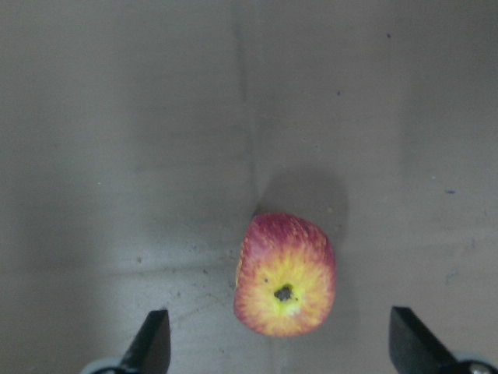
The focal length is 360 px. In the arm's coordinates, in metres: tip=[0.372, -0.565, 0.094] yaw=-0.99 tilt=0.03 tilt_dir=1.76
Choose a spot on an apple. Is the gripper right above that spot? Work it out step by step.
Apple: at (285, 268)
Going straight down, the gripper lands at: (275, 294)
Gap right in the image ≈ 0.006 m
Gap up in the image ≈ 0.014 m
Image right, in the arm's axes = (cos(yaw), sin(yaw)) = (cos(-0.99), sin(-0.99)) = (0.549, -0.836)
Image up, in the arm's axes = (-sin(yaw), cos(yaw)) = (0.836, 0.549)
Move = gap right × image right + gap up × image up = 0.006 × (0.549, -0.836) + 0.014 × (0.836, 0.549) = (0.015, 0.003) m
Goal = tip + move = (0.372, -0.565) + (0.015, 0.003) = (0.387, -0.562) m
Length of the move = √(0.015² + 0.003²) = 0.015 m
Lined up (within 0.02 m)? 0.015 < 0.02, so yes
